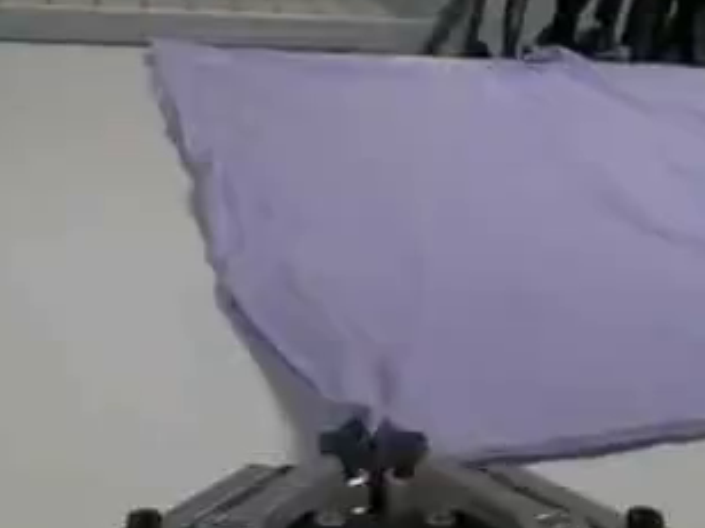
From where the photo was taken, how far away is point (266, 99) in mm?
497

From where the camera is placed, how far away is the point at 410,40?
3.361ft

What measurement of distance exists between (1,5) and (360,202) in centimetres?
67.1

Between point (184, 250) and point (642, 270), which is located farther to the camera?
point (642, 270)

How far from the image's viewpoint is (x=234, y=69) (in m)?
0.54

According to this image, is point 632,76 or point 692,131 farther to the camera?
point 632,76

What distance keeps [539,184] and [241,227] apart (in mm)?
187

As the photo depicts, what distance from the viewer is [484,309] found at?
31.4 cm

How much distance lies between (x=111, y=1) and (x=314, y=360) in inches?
32.50

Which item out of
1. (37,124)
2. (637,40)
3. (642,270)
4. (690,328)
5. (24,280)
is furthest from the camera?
(637,40)

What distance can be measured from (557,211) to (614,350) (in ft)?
0.42

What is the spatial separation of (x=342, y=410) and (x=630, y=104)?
459 mm

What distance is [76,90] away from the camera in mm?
473

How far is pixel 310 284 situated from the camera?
0.31 metres

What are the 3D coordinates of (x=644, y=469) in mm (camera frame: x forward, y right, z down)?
(245, 93, 66)

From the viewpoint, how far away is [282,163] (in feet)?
1.36

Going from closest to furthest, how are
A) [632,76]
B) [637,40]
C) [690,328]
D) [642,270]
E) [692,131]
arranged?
[690,328] < [642,270] < [692,131] < [632,76] < [637,40]

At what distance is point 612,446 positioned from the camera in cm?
25.1

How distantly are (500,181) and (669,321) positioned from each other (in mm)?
142

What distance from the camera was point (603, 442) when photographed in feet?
0.83

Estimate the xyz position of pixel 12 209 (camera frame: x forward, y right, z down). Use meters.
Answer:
(0.335, -0.154, -0.025)

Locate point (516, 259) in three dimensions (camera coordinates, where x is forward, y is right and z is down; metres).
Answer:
(0.356, 0.076, -0.002)

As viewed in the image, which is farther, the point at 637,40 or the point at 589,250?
the point at 637,40
